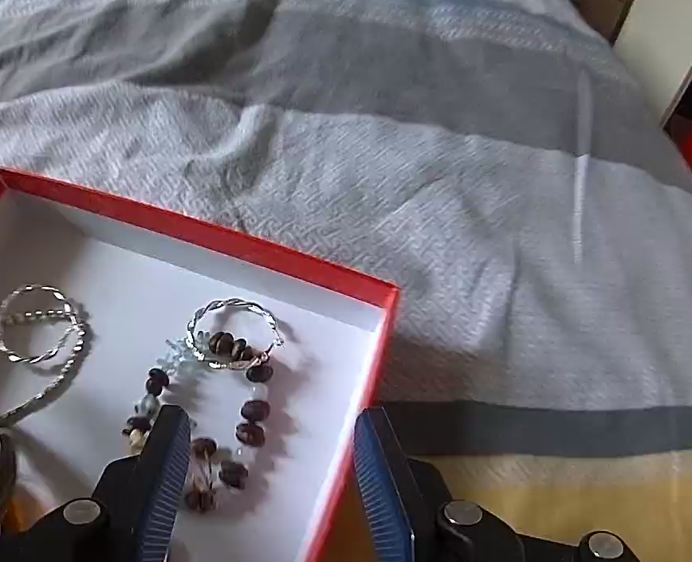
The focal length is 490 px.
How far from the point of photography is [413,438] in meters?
0.190

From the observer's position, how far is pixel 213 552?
0.159m

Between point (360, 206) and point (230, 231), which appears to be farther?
point (360, 206)

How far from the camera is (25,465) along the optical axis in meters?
0.159

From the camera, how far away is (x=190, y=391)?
188 millimetres

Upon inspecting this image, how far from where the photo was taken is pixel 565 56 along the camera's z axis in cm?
40.4

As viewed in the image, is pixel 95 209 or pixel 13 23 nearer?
pixel 95 209

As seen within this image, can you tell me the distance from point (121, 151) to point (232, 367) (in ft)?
0.476

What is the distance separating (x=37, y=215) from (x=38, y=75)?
0.156 metres

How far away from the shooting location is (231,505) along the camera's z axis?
0.553 feet

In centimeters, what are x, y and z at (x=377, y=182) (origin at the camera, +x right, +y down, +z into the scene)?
(1.8, -5.3, 26.3)

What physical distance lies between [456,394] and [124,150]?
0.214 m

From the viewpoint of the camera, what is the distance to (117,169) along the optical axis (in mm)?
241

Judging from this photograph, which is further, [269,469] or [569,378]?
[569,378]

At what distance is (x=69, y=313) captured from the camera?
196 mm

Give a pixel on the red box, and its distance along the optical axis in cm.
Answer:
(181,229), 19.4 cm

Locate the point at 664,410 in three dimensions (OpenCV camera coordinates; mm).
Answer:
(168, 64, 210)

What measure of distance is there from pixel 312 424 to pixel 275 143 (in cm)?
16.1
